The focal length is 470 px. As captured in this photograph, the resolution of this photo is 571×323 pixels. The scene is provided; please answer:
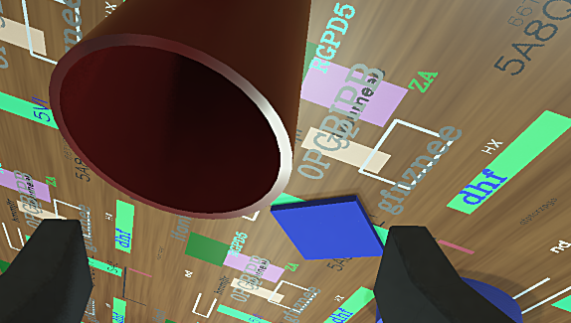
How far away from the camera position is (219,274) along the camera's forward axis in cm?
39.8

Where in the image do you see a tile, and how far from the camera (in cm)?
(329, 228), 30.7 cm

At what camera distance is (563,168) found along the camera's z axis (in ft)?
0.787

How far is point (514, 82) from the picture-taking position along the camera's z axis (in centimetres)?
21.0

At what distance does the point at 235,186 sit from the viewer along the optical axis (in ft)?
0.481

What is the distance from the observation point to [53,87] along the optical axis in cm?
11.6

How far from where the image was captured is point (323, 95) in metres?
0.234

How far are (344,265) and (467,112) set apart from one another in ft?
0.526

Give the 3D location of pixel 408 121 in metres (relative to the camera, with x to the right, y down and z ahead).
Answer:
(0.059, -0.019, 0.236)

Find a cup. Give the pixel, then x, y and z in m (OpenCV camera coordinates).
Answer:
(183, 105), at (-0.037, -0.020, 0.167)

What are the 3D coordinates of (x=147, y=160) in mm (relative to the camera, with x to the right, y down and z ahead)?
(-45, 0, 151)

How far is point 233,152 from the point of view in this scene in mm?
157

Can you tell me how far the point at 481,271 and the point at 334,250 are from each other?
0.093 m

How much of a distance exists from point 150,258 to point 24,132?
15.6cm

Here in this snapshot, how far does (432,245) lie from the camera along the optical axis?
10.6cm
